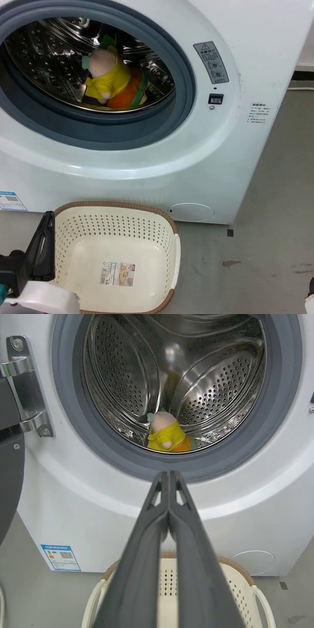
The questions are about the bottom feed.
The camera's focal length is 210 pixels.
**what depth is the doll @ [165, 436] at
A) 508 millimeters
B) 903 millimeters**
A

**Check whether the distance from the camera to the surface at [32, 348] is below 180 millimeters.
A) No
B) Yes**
A

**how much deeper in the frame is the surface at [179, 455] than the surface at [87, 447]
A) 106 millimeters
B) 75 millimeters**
B

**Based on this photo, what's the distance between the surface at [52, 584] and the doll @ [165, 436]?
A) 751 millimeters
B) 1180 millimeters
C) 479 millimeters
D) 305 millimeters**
C

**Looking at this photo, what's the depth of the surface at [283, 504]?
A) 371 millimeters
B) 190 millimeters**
A

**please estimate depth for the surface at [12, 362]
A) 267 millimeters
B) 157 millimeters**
A

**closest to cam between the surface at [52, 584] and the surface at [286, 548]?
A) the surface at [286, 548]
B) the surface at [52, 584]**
A

